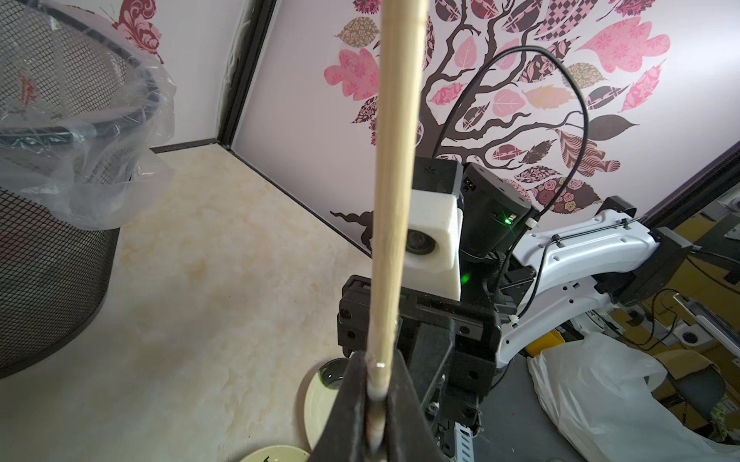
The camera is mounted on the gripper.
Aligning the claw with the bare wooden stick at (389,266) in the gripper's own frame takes 0 cm to the right and 5 cm up.
